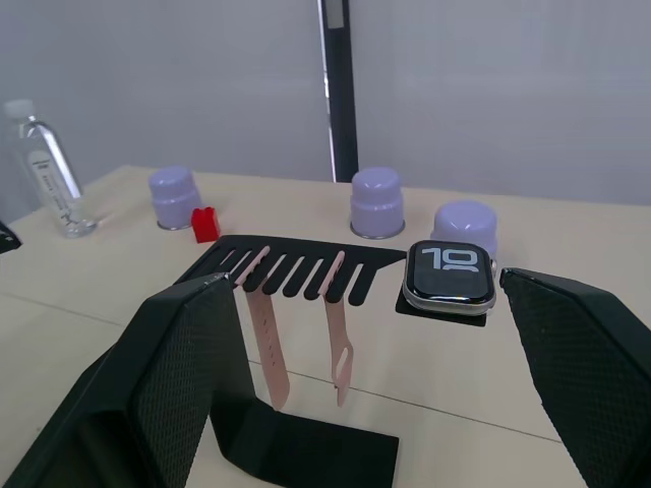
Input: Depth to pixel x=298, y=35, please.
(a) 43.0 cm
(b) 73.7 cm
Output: b
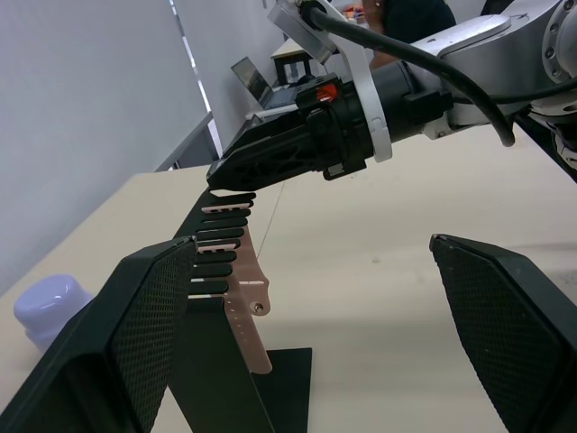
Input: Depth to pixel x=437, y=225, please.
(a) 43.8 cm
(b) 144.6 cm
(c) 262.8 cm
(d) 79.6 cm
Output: a
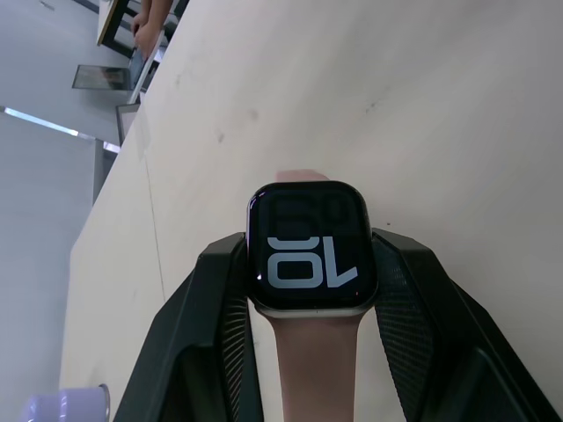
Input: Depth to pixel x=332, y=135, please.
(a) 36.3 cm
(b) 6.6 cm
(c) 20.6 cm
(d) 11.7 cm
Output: c
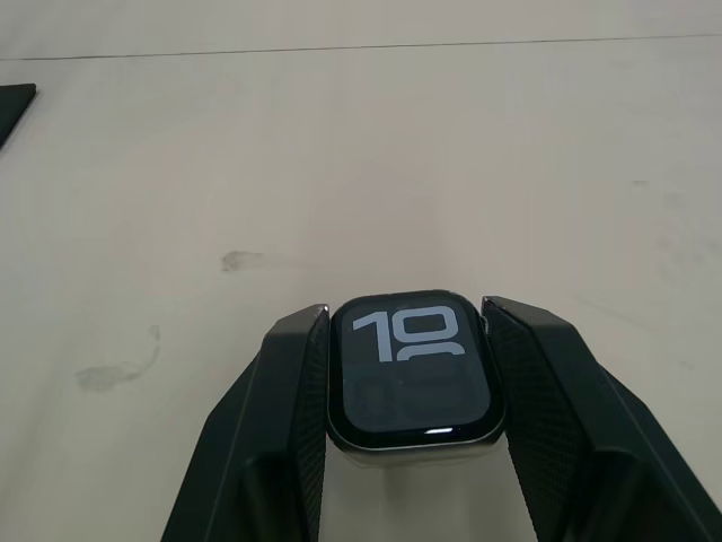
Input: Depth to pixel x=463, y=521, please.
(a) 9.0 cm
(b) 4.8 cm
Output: a
